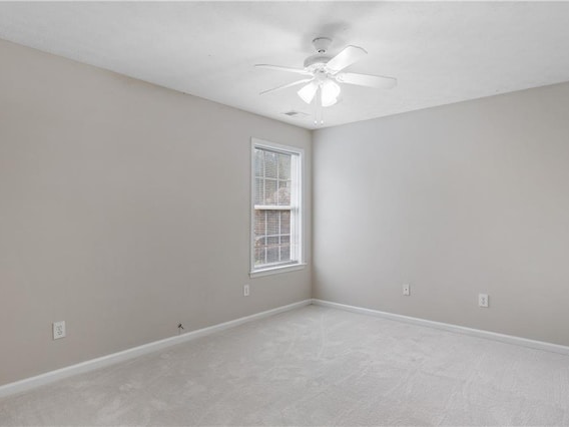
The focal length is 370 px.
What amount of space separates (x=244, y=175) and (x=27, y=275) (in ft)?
7.50

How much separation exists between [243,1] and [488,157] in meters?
2.89

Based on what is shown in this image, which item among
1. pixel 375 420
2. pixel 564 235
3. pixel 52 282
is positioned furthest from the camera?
pixel 564 235

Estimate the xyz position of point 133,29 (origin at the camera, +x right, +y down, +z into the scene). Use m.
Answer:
(-0.97, -1.19, 2.42)

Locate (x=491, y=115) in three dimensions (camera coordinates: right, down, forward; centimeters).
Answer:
(207, -98, 373)

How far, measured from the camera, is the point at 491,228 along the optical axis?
12.3 ft

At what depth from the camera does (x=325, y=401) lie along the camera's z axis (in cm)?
249

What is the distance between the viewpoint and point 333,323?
4.26 meters

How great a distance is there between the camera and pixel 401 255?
439 centimetres

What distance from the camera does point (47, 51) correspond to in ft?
9.09

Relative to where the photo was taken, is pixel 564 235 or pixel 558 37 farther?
pixel 564 235

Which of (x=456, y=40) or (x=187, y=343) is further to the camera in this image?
(x=187, y=343)

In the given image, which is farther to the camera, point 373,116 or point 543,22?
point 373,116

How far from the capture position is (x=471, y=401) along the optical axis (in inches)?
97.6

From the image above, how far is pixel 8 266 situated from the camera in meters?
2.61

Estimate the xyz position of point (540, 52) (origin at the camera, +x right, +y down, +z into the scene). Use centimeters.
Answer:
(188, -118, 273)

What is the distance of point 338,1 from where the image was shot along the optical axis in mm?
2080

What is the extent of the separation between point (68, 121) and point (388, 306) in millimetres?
3776

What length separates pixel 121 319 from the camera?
321 centimetres

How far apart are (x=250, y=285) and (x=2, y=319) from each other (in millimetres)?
2338

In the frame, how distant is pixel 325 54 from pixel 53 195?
226cm

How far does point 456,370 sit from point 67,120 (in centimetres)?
363

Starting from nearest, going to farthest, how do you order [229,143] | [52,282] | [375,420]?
1. [375,420]
2. [52,282]
3. [229,143]
